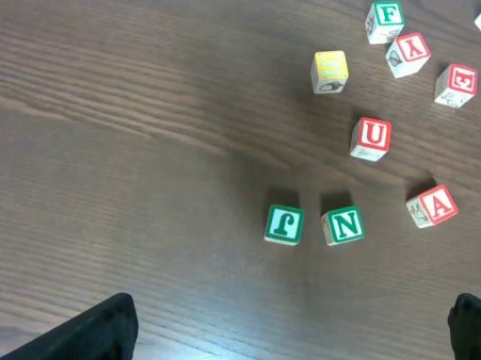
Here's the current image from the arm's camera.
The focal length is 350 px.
How far into the scene is the yellow-topped cube at (x=329, y=70), counting from the camera (meters)?
Answer: 0.345 m.
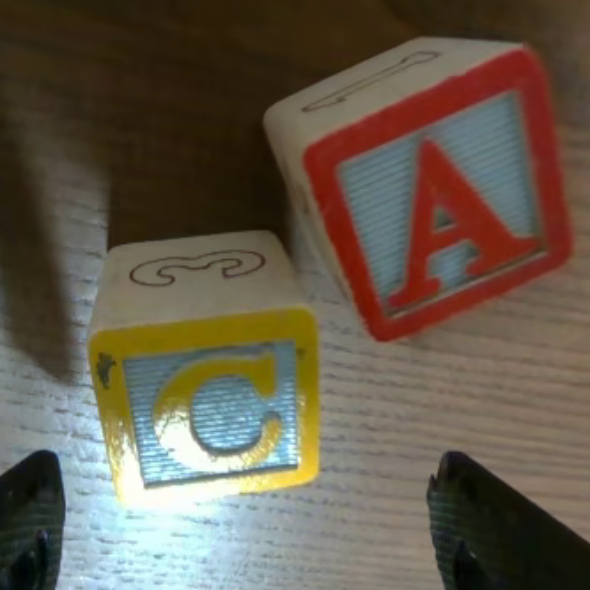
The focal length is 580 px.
How far into the scene is the yellow-faced cube at (x=201, y=326), counting from the camera (meters)?
Answer: 0.073 m.
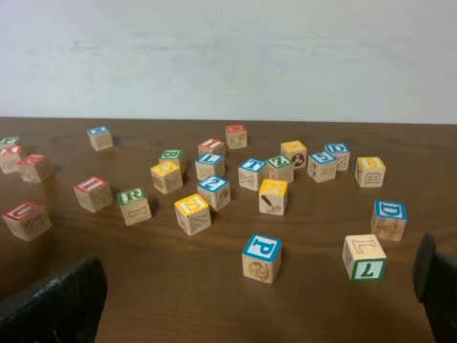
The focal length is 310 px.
How far into the scene is the yellow-topped cube at (x=166, y=171), counting from the camera (meters)?
Answer: 0.408 m.
